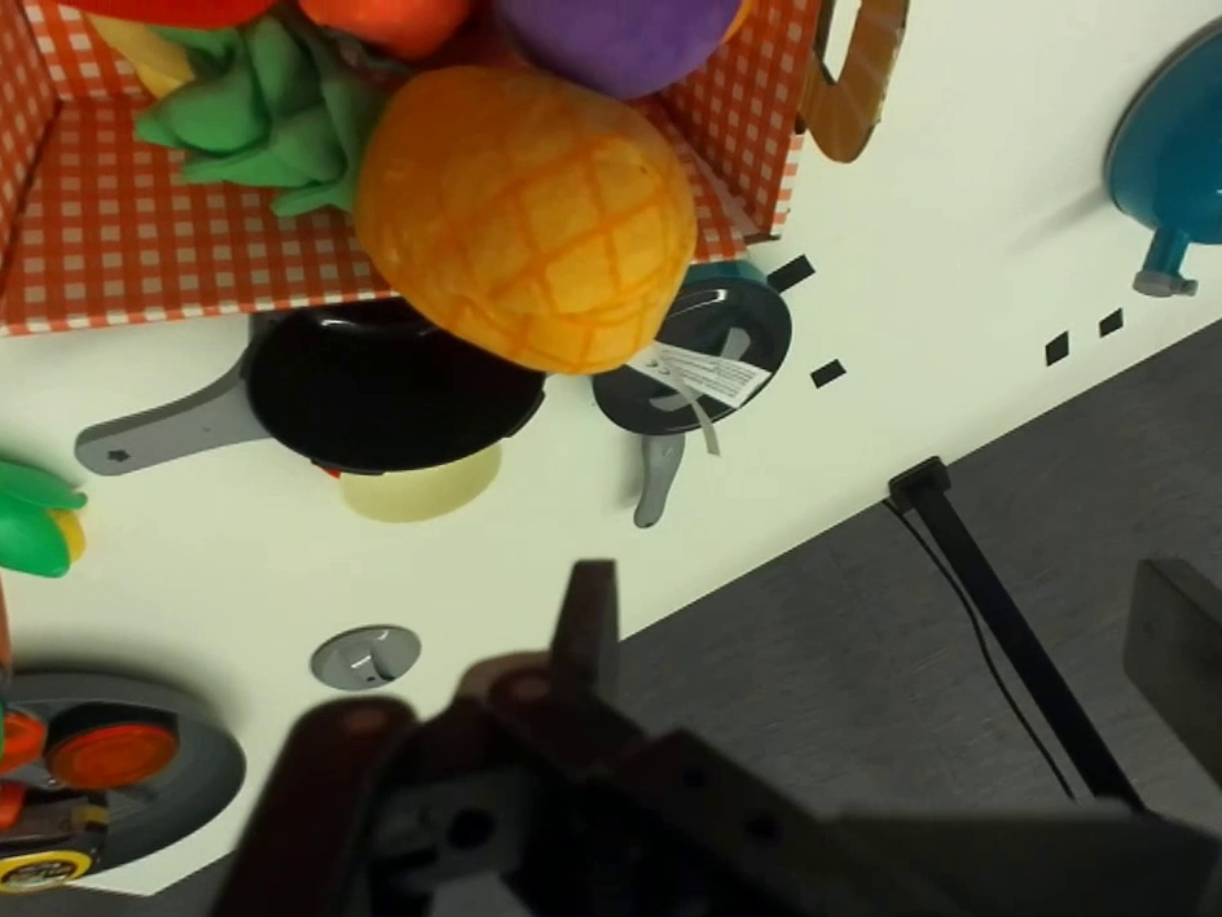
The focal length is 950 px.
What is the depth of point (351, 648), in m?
0.66
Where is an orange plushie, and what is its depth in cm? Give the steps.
Pixel: (523, 202)
Edges: (369, 147), (682, 282)
Apparent size = sqrt((682 - 369)**2 + (282 - 147)**2) = 341 px
Physical size ~ 9.5 cm
Distance = focal length * physical size / apparent size = 950 * 9.5 / 341 = 26.5 cm
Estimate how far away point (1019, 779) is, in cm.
99.5
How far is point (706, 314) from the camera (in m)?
0.49
